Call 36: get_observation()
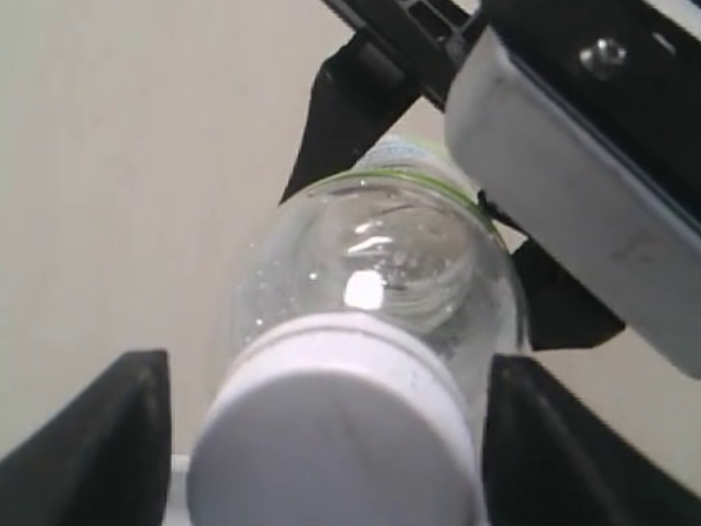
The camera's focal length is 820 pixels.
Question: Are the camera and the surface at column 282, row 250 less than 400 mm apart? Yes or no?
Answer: yes

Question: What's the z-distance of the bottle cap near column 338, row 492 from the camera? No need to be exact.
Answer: The depth of the bottle cap near column 338, row 492 is 111 mm.

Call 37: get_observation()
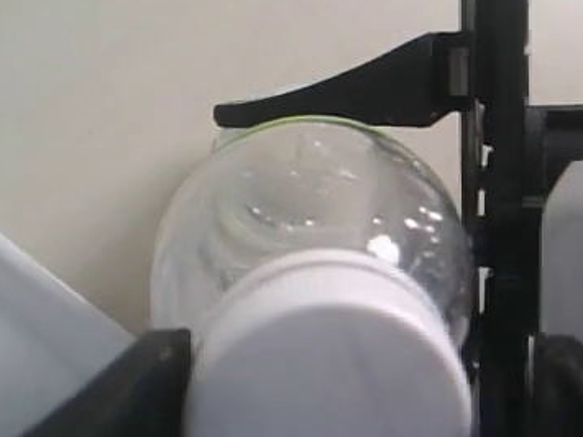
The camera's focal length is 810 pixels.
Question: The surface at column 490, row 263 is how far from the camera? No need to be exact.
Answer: The scene depth at the surface at column 490, row 263 is 193 mm.

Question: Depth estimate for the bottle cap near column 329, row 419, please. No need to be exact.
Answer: The distance from the camera to the bottle cap near column 329, row 419 comes out to 108 mm.

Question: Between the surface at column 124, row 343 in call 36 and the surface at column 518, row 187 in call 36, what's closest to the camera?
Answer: Between the surface at column 124, row 343 in call 36 and the surface at column 518, row 187 in call 36, the one closer to the camera is the surface at column 518, row 187 in call 36.

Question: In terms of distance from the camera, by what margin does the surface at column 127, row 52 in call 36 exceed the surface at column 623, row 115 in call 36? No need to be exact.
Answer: The extra depth of the surface at column 127, row 52 in call 36 over the surface at column 623, row 115 in call 36 is 247 mm.

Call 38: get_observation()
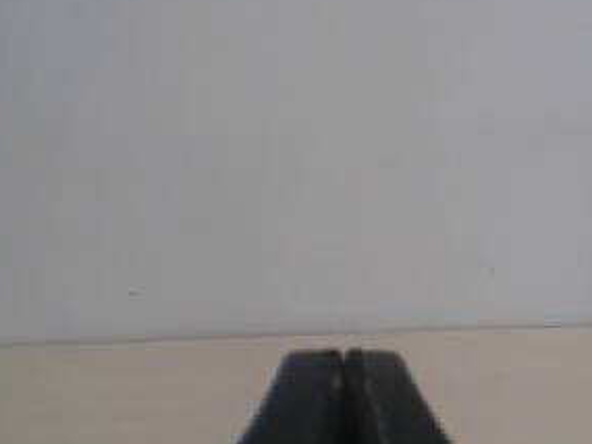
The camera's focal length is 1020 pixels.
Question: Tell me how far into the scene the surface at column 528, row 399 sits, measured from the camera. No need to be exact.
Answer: Along the camera's viewing axis, the surface at column 528, row 399 is 641 mm out.

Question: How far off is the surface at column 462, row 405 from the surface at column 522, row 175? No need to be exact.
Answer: The 3D distance between the surface at column 522, row 175 and the surface at column 462, row 405 comes to 169 mm.

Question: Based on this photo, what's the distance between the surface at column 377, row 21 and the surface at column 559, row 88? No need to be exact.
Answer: The estimated distance from the surface at column 559, row 88 to the surface at column 377, row 21 is 136 mm.

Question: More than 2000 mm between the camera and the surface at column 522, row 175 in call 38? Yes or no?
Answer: no

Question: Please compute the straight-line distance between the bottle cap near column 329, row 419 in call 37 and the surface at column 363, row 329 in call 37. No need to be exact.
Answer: From the bottle cap near column 329, row 419 in call 37 to the surface at column 363, row 329 in call 37 it is 13 mm.

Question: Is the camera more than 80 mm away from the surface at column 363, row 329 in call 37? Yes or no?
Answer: yes

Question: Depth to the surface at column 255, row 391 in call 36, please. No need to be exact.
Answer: The surface at column 255, row 391 in call 36 appears at a camera distance of 111 mm.

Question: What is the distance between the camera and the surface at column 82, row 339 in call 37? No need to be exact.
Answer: The picture puts the surface at column 82, row 339 in call 37 at a depth of 298 mm.

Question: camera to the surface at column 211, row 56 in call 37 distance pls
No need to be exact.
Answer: The scene depth at the surface at column 211, row 56 in call 37 is 334 mm.

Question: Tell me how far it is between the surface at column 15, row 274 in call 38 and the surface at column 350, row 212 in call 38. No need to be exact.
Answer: Between the surface at column 15, row 274 in call 38 and the surface at column 350, row 212 in call 38, the distance is 223 mm.

